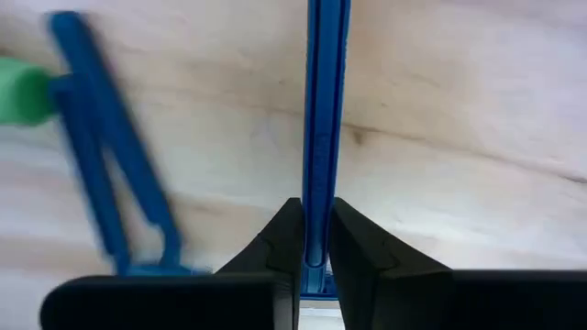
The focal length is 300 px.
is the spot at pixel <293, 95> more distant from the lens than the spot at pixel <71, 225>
no
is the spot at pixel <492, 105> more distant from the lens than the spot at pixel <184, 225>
no
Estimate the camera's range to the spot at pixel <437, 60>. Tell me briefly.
Roughly 100 mm.
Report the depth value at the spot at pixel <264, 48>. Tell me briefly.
102 mm.
